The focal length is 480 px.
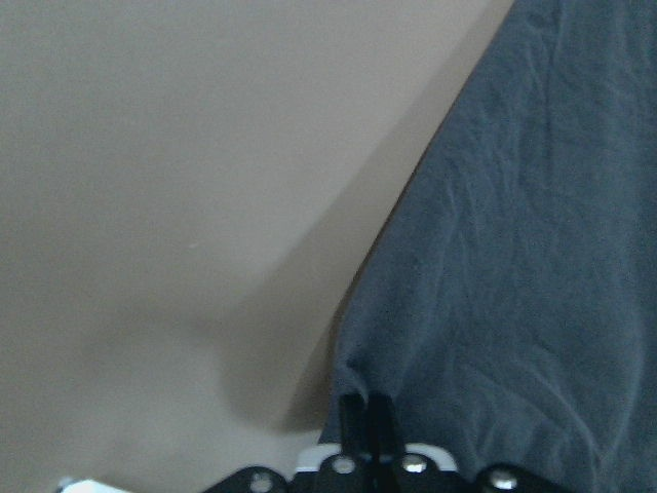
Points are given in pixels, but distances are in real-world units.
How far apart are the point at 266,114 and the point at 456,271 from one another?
0.091 metres

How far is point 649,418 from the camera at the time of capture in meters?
0.217

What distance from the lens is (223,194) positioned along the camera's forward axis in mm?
156

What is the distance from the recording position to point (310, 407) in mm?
176

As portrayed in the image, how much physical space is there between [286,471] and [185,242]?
9.0 centimetres

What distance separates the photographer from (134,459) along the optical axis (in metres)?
0.149

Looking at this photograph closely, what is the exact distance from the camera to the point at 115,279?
14.3 cm

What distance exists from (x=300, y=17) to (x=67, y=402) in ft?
0.468

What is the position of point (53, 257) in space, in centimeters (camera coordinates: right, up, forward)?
(-7.8, -0.2, 13.6)

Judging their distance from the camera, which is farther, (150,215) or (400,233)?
(400,233)

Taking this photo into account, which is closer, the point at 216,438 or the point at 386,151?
the point at 216,438

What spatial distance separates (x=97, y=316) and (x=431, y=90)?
0.145 meters

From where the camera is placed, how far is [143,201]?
0.145 m

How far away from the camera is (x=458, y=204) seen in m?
0.183

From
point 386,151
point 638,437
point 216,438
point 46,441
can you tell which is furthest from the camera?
point 638,437

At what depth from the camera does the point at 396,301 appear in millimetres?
168

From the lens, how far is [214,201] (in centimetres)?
15.4

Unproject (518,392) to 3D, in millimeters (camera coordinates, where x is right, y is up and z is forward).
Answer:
(75, -57, 189)

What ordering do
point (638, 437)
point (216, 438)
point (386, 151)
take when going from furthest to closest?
point (638, 437), point (386, 151), point (216, 438)

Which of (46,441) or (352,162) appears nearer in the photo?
(46,441)

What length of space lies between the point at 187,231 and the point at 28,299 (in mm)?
48

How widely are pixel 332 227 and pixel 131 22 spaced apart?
90 millimetres

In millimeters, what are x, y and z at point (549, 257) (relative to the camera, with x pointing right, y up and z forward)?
(93, -3, 201)
